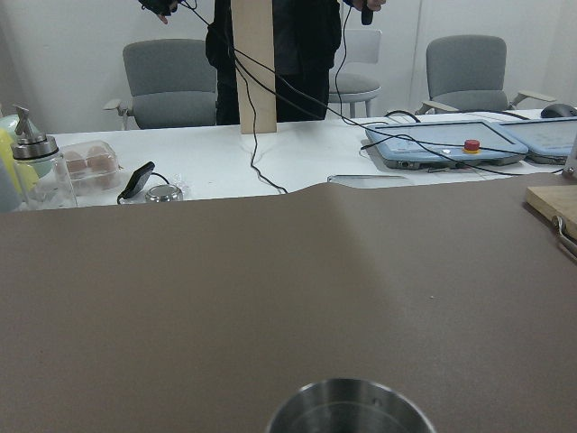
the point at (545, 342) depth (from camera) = 29.7 cm.
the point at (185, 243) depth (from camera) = 42.2 cm.
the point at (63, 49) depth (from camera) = 204.2 cm.
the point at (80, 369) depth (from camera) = 28.3 cm.
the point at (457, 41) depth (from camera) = 188.0 cm.
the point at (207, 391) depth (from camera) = 26.5 cm.
